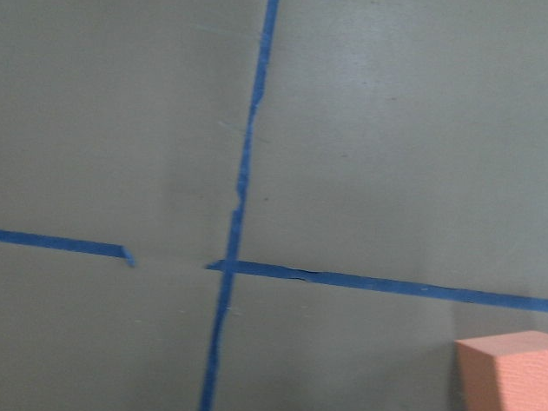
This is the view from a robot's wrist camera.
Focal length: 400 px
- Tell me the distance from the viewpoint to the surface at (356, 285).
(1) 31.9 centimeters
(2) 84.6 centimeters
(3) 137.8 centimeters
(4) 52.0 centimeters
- 1
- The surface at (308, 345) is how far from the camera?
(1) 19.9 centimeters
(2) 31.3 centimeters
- 2
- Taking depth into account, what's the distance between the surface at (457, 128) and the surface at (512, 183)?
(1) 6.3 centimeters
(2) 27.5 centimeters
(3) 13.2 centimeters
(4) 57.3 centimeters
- 1
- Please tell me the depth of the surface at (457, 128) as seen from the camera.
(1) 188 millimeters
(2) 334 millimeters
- 2
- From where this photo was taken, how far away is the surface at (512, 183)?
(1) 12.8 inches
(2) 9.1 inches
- 1
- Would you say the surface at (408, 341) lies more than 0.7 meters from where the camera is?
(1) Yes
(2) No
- 2
